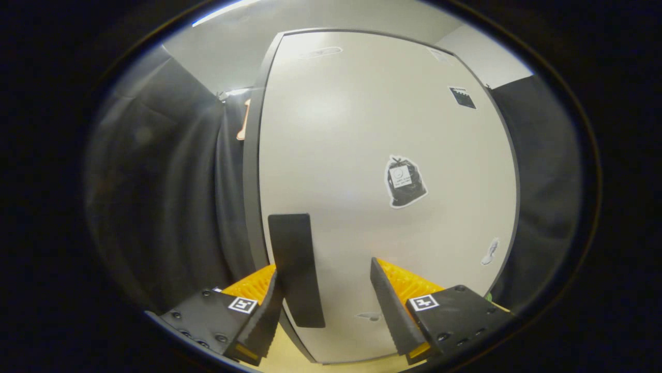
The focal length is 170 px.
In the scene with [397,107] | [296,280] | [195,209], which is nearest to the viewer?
[296,280]

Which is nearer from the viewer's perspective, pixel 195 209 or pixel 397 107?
pixel 397 107

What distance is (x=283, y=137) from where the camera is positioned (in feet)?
0.474

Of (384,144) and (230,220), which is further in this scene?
(230,220)

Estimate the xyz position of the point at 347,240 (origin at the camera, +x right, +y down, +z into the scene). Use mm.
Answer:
(10, 49, 147)

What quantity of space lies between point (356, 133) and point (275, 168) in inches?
3.22

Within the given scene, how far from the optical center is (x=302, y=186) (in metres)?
0.145

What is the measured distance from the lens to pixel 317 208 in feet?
0.479

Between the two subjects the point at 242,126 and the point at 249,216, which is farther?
the point at 242,126

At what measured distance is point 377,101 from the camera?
0.482 ft

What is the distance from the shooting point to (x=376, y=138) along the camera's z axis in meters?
0.148

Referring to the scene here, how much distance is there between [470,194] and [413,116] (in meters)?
0.120

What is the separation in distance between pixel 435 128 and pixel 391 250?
15.6 centimetres

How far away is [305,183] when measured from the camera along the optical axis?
14.5 centimetres

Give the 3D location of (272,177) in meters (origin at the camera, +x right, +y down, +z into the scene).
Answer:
(-0.056, -0.016, 0.144)

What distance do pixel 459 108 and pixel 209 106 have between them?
3.286 feet

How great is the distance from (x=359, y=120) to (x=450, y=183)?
120 mm

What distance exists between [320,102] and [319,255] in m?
0.168

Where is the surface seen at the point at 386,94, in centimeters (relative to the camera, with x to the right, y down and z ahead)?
(5.5, -12.1, 14.7)

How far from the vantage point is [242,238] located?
612mm

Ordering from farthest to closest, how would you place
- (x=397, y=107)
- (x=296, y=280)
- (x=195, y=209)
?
(x=195, y=209), (x=397, y=107), (x=296, y=280)

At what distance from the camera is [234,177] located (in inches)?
25.07

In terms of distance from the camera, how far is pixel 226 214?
0.620 meters
